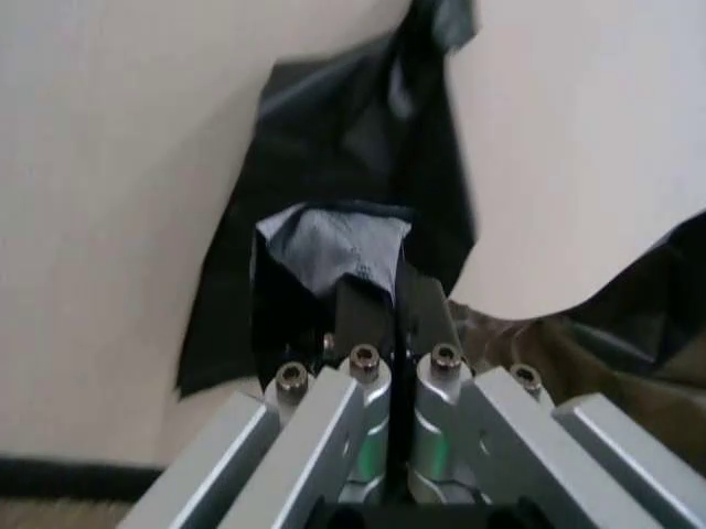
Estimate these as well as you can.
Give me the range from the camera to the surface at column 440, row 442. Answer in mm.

92 mm

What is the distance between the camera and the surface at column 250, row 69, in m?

0.334 m

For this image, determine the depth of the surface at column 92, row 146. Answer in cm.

31.5 cm

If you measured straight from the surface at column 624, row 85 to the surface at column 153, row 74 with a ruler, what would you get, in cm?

57.5 cm

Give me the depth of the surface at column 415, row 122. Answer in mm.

370 mm

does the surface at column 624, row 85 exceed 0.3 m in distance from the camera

Yes

